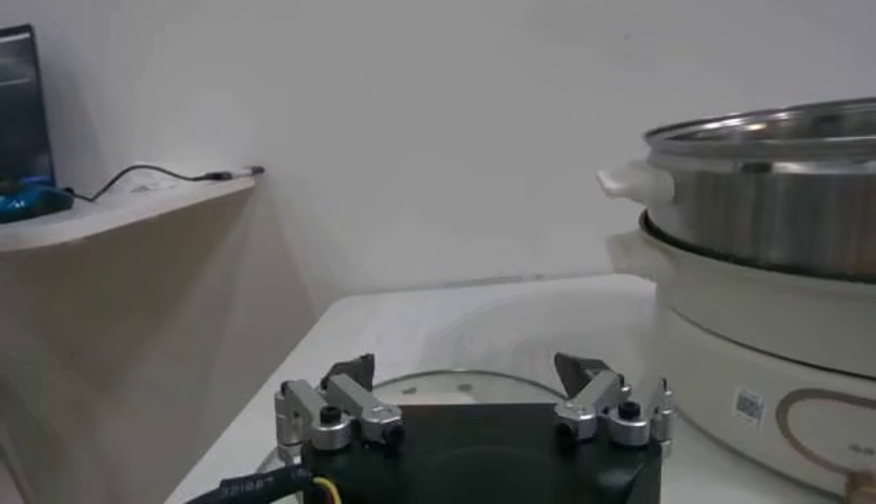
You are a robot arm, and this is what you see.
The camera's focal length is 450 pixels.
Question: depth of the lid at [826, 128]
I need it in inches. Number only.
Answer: 16.1

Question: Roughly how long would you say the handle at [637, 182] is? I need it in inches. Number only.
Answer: 2.4

